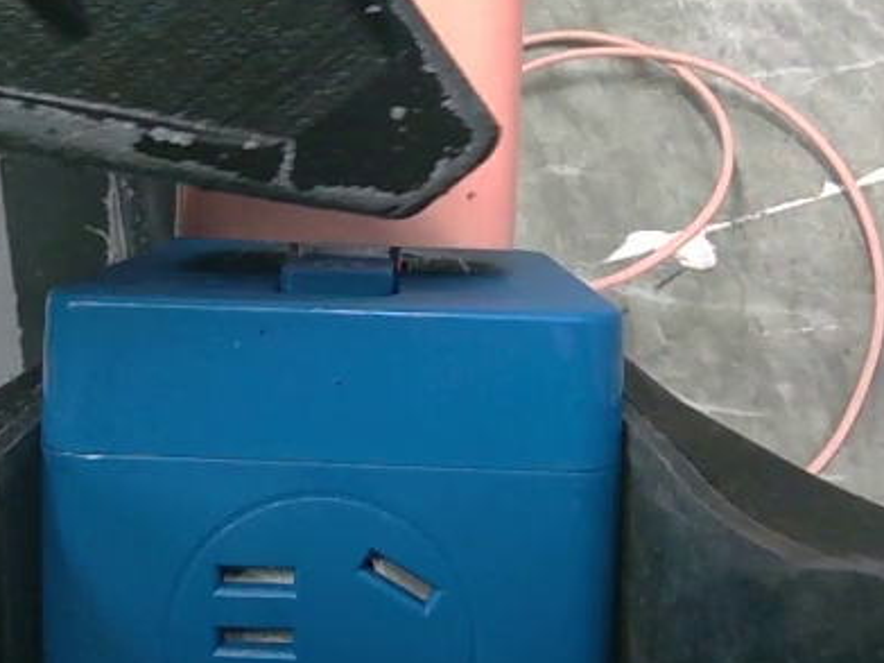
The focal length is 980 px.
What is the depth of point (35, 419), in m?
0.101
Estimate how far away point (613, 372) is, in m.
0.096
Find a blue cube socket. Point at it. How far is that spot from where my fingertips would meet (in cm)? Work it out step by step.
Where the fingertips would meet: pixel (348, 341), depth ≈ 14.9 cm
Blue cube socket: pixel (331, 419), depth ≈ 9.4 cm
Ahead = object depth − fingertip depth = 9.4 − 14.9 = -5.5 cm
Right of the fingertips ≈ 0.0 cm
Down from the fingertips ≈ 0.1 cm
Distance = √(ahead² + right² + down²) = √((-5.5)² + 0.0² + 0.1²) = 5.5 cm
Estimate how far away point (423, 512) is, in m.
0.094
